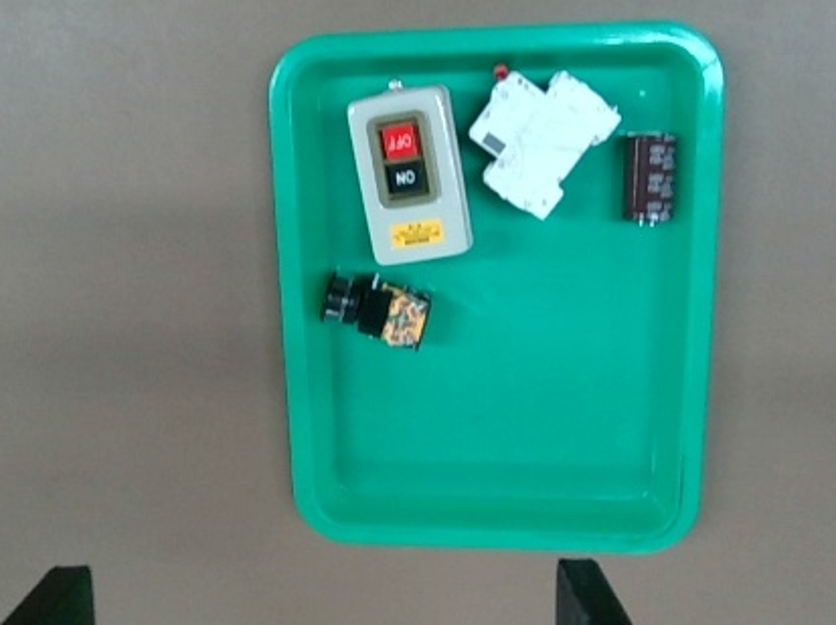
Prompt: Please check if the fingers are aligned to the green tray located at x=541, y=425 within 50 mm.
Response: Nope

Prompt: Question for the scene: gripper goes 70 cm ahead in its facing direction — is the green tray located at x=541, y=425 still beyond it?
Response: Nope

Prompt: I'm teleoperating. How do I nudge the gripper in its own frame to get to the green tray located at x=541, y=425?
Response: 118 mm to the right, 65 mm down, 355 mm forward

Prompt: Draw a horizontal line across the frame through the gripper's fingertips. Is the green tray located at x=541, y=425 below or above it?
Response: Above

